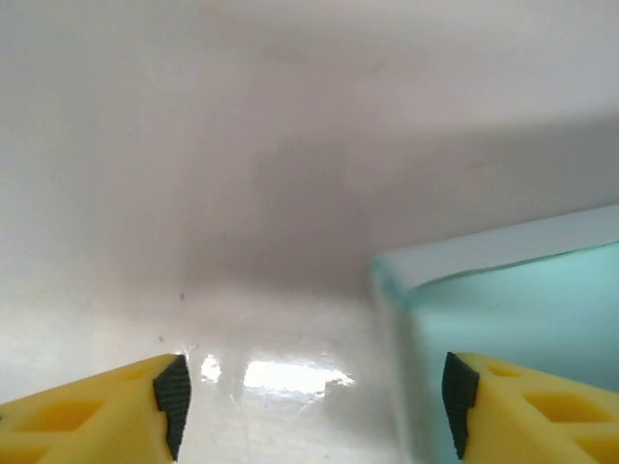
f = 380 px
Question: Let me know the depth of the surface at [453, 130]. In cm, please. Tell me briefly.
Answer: Its depth is about 11.6 centimetres.

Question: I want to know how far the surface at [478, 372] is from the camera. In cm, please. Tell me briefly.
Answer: The surface at [478, 372] sits about 7.7 centimetres away.

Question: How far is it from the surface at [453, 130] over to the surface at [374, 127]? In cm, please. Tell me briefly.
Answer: Somewhere around 2.4 centimetres.

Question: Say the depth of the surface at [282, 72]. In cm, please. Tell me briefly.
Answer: 11.2 centimetres, roughly.

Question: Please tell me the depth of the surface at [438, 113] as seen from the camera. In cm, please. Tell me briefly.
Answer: Approximately 11.5 centimetres.

